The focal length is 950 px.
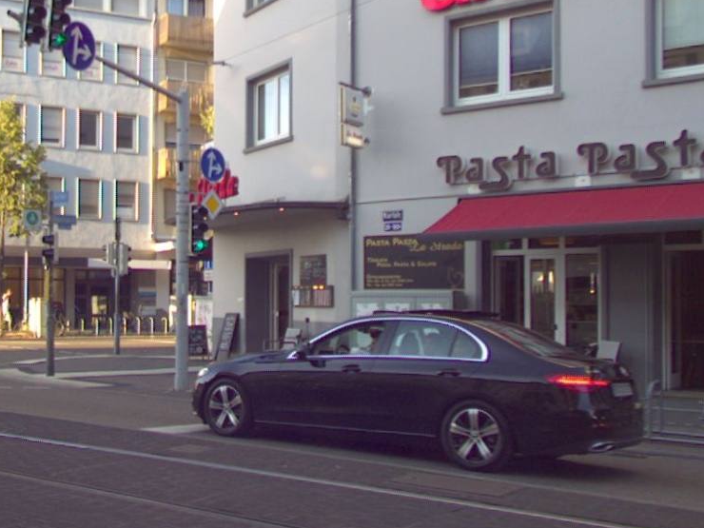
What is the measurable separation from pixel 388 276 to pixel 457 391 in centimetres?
902

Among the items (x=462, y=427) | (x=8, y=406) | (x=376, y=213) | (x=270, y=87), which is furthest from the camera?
(x=270, y=87)

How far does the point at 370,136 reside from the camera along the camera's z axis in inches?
718

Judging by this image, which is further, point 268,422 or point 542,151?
point 542,151

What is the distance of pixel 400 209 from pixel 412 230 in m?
0.45

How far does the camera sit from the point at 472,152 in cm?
1724

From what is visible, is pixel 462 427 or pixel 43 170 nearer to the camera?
pixel 462 427

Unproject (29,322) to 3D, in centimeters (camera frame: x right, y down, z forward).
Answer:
(-1273, 227, 3618)

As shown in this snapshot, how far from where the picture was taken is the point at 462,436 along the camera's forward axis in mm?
8901

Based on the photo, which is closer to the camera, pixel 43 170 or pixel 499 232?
pixel 499 232

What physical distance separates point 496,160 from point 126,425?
8.49 m

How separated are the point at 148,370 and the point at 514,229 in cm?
924

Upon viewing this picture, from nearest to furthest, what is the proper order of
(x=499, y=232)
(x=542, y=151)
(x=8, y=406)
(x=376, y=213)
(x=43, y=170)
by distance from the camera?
(x=8, y=406)
(x=499, y=232)
(x=542, y=151)
(x=376, y=213)
(x=43, y=170)

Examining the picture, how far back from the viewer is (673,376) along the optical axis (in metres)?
16.2

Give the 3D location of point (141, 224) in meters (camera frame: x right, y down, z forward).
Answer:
(-9.60, -1.82, 42.78)

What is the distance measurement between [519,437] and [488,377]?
56 cm

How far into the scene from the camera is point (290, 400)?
394 inches

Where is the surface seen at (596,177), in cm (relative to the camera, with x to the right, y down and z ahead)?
(379, -133, 1620)

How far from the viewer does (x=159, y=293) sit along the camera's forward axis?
43.3 meters

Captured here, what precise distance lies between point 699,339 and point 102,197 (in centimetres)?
2935

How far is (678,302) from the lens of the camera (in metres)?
16.1

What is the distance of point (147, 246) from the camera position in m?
42.9

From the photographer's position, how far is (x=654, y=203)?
1488 cm
